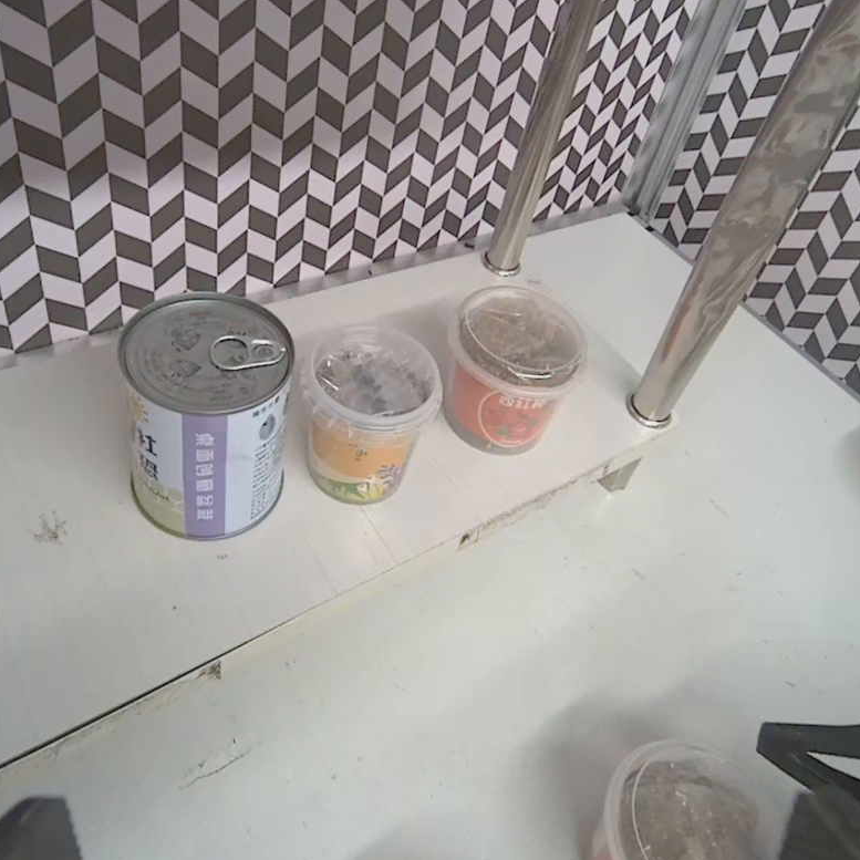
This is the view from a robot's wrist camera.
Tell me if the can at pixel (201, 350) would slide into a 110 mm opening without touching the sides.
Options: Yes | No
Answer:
Yes
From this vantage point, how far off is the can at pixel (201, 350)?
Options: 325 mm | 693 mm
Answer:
325 mm
